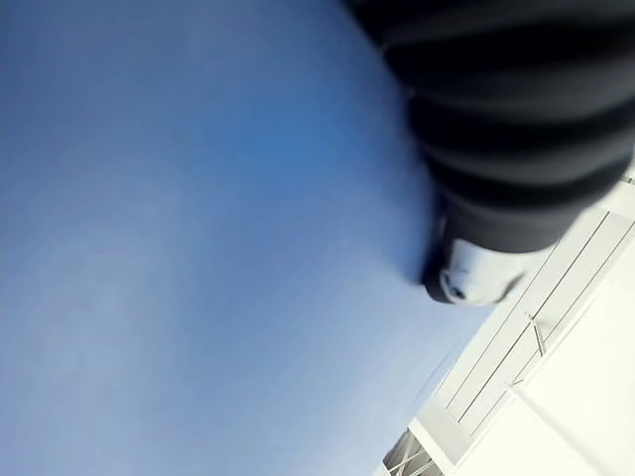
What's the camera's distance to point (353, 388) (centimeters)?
approx. 10.1 cm
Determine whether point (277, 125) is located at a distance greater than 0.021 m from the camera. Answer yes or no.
yes
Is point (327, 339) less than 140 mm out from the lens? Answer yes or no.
yes
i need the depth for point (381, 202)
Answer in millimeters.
approx. 65 mm
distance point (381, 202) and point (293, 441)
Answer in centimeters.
approx. 10.1 cm
